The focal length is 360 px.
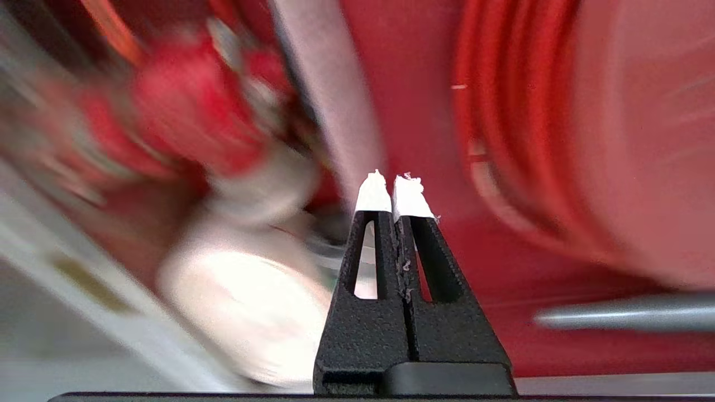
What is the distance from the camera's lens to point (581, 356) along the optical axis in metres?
0.469

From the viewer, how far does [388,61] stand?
334 millimetres

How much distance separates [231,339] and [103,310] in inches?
5.81

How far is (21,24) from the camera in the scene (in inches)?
11.31

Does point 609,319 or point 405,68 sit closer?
point 405,68

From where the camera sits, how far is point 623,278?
19.01 inches

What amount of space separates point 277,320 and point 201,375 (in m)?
0.126

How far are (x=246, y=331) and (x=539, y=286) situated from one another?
0.409 meters

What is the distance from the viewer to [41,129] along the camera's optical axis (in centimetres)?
29.9

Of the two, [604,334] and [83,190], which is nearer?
[83,190]

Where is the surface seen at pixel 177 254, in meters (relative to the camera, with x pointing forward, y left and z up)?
(0.407, 0.207, -0.059)

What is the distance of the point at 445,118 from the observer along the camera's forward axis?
1.217 ft

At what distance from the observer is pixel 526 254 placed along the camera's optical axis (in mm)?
492

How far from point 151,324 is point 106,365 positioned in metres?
0.144

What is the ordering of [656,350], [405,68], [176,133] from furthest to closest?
[656,350]
[405,68]
[176,133]

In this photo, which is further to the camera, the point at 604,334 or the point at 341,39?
the point at 604,334

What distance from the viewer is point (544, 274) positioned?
1.675 feet

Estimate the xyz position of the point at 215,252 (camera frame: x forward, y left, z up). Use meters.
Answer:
(0.370, 0.149, -0.051)

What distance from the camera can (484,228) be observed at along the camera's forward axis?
471 millimetres

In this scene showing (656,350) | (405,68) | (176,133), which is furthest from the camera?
(656,350)

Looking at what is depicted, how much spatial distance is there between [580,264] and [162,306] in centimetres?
51.6

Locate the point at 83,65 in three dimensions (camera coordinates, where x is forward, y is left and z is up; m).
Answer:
(0.308, 0.238, 0.117)

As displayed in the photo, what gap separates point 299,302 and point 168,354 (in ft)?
0.540
